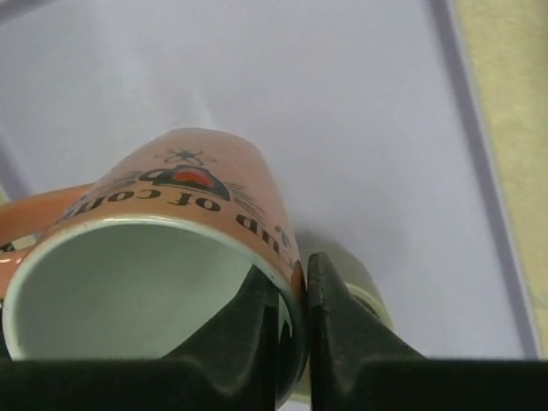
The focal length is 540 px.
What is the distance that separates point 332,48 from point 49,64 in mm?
128

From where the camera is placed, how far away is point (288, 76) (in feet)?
0.805

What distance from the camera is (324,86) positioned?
0.810 ft

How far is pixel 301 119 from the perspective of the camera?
25.3 centimetres

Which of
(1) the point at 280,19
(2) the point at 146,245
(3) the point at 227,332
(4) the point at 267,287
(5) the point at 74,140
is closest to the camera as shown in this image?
(3) the point at 227,332

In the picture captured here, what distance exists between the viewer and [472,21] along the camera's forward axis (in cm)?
23.8

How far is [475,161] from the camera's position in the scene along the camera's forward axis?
258 mm

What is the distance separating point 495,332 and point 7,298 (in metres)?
0.262

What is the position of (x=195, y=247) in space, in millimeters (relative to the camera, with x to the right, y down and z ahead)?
(-25, 13, 173)

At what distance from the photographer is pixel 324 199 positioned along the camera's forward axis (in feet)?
0.878

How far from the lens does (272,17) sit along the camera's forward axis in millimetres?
236

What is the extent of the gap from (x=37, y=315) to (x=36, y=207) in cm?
5.4

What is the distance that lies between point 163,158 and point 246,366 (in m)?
0.080

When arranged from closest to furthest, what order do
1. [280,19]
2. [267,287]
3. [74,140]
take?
1. [267,287]
2. [280,19]
3. [74,140]

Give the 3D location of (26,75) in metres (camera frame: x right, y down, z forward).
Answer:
(-0.112, -0.059, 0.246)

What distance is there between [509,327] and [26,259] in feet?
0.867

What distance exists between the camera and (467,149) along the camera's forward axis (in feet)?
0.844

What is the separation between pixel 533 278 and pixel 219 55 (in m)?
0.205

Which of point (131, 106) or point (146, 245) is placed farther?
point (131, 106)

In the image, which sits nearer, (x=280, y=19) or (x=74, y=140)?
(x=280, y=19)

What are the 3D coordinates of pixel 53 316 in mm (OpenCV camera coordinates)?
(-54, 27, 133)

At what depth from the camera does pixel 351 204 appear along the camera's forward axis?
269 millimetres

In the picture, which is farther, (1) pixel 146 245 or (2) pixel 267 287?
(1) pixel 146 245
